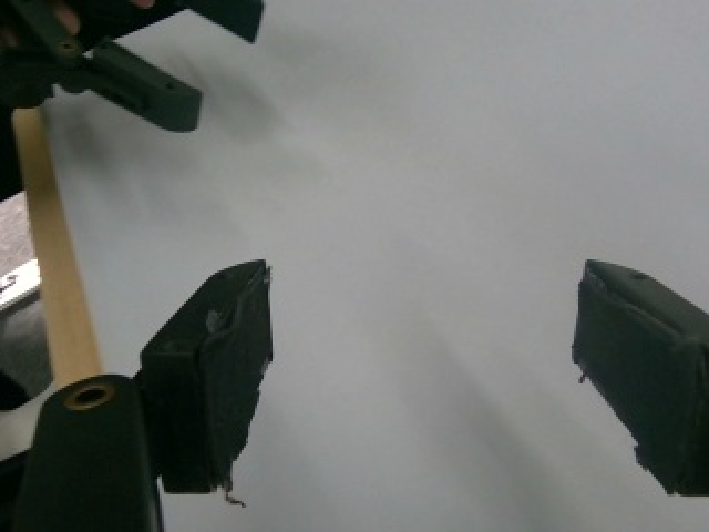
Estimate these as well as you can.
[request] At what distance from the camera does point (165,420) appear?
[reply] approx. 70 mm
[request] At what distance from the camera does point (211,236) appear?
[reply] approx. 225 mm
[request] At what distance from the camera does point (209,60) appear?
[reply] approx. 299 mm
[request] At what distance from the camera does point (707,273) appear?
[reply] approx. 162 mm
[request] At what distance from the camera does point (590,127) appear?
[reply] approx. 208 mm
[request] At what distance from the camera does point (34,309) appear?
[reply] approx. 1086 mm
